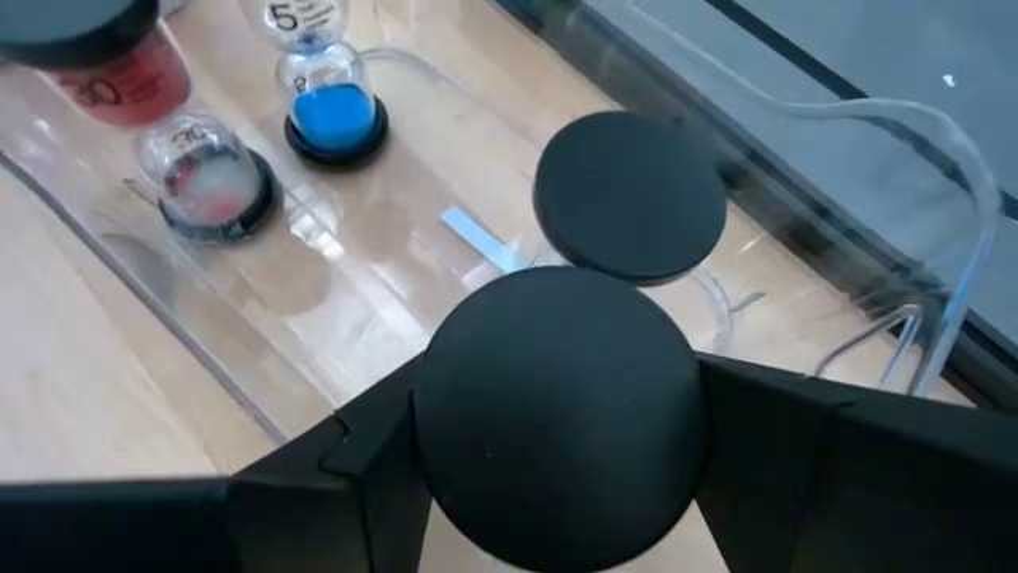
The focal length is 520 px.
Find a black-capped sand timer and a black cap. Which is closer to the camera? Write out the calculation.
Black-capped sand timer: at (338, 118), depth: about 22.1 cm
Black cap: at (61, 34), depth: about 12.5 cm
Comparison: 12.5 < 22.1
Closer: black cap
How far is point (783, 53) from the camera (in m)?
1.48
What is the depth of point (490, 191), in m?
0.24
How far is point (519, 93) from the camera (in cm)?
26.3
